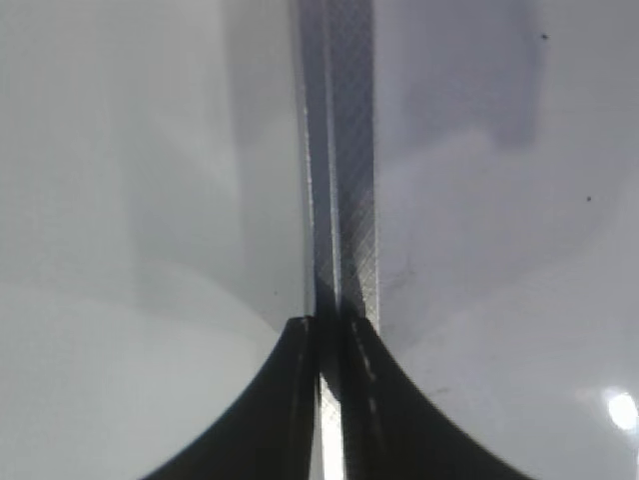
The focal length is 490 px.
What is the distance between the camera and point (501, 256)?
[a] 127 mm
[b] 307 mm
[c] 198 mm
a
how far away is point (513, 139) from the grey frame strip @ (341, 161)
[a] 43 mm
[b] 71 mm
a
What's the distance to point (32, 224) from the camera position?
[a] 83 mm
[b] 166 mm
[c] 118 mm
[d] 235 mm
c
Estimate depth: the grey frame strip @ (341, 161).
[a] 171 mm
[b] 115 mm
b
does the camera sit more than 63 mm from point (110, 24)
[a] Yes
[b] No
a
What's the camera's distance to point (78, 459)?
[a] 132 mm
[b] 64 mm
a
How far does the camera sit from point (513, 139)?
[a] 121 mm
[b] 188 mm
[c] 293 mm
a
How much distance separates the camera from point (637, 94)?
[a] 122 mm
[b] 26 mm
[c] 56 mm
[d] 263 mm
a
